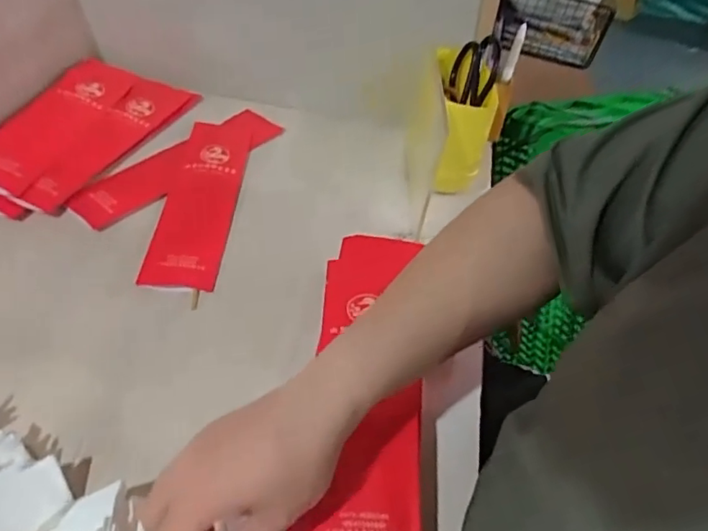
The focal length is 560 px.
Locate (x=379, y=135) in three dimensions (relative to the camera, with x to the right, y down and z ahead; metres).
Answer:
(0.034, -0.175, 0.757)

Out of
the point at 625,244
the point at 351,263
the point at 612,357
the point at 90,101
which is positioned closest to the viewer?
the point at 612,357

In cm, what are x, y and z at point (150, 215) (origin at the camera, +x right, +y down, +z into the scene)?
(-22.2, -5.5, 61.1)

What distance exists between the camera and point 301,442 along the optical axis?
1.042 feet

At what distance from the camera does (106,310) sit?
1.731 ft

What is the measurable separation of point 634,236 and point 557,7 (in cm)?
54.9

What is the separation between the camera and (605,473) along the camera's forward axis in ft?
0.810

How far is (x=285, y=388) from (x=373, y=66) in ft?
1.549

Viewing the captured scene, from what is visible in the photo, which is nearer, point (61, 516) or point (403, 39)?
point (61, 516)

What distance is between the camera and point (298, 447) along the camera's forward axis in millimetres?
317

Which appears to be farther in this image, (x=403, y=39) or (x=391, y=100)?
(x=391, y=100)

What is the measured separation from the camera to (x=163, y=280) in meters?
0.547

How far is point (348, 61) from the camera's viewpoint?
668 millimetres

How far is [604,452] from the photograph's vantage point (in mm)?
250

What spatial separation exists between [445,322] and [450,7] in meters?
0.452

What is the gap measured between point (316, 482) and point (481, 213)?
205 millimetres

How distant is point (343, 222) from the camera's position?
0.629 meters

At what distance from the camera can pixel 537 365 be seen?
1.833ft

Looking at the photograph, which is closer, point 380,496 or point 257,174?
point 380,496

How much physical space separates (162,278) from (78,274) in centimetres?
8.5

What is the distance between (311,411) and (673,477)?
18.6 cm

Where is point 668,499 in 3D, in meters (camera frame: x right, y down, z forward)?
(0.122, 0.090, 0.217)

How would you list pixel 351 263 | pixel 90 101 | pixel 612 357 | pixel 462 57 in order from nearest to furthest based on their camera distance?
pixel 612 357, pixel 351 263, pixel 462 57, pixel 90 101
